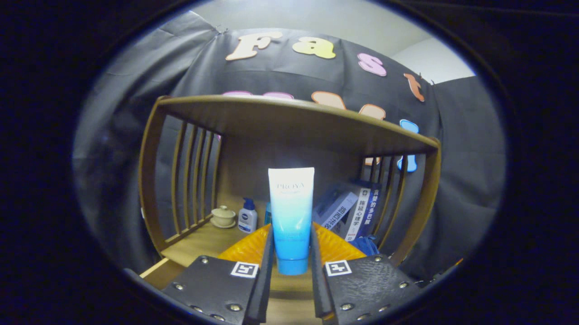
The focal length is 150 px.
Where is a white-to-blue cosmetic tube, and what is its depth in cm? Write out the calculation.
Position in the image: (291, 216)
Edges: (271, 222), (312, 220)
Size in pixels = sqrt((312 - 271)^2 + (222 - 220)^2) = 41 px
Real size: about 3.5 cm
Distance from the camera = focal length * real size / size in pixels = 150 * 3.5 / 41 = 12.8 cm
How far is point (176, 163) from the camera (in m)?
0.260
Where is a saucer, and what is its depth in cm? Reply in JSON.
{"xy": [220, 226], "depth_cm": 41.9}
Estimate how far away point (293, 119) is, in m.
0.240
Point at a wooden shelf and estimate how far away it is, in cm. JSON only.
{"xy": [289, 122], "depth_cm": 25.9}
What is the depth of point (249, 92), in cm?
52.3
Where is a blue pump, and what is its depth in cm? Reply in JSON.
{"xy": [248, 215], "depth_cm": 43.2}
